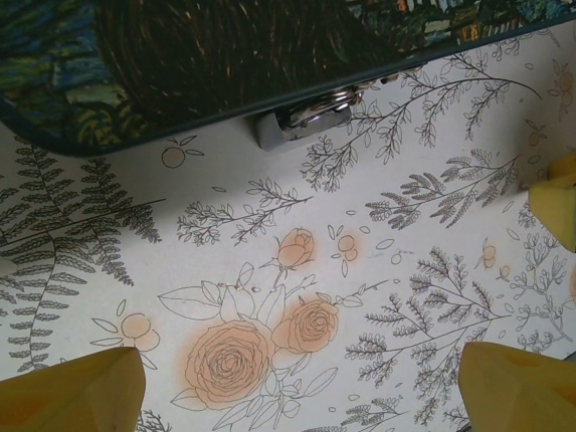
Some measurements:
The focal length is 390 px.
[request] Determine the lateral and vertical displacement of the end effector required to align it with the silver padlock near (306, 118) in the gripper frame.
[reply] Right 0.2 centimeters, then up 4.3 centimeters.
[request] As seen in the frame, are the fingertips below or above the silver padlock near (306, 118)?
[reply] Below.
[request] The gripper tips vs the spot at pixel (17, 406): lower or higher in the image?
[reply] Higher.
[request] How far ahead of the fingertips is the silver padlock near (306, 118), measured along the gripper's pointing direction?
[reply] 7.0 centimeters.
